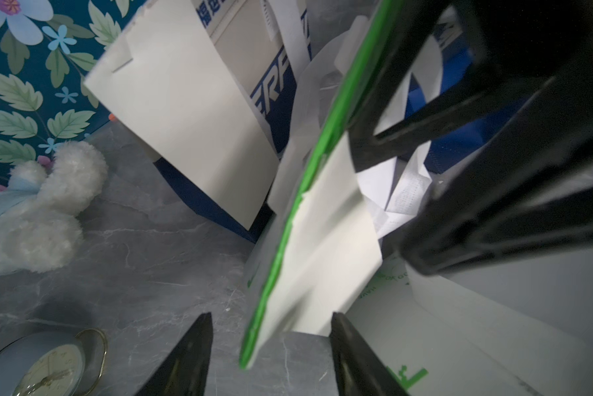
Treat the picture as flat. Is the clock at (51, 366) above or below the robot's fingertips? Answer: below
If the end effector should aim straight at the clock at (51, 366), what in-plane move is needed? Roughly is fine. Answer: left by 26 cm and down by 19 cm
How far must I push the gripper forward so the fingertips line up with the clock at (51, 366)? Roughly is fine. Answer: approx. 8 cm
